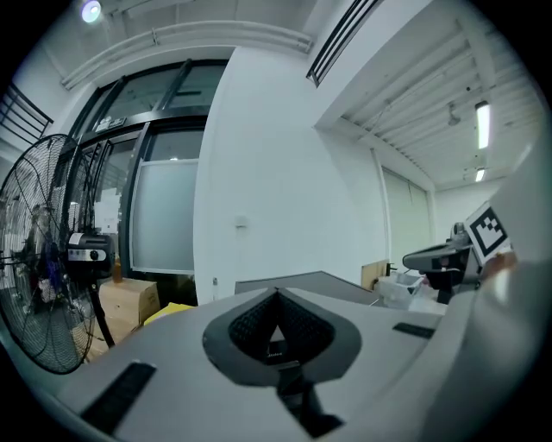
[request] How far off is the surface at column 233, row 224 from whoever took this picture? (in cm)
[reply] 101.0 cm
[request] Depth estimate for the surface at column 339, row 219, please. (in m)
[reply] 1.294 m
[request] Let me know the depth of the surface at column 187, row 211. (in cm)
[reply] 122.3 cm
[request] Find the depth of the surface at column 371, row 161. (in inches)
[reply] 63.6 in
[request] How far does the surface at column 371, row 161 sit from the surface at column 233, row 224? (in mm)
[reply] 2121 mm
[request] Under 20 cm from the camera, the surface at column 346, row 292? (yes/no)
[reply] No
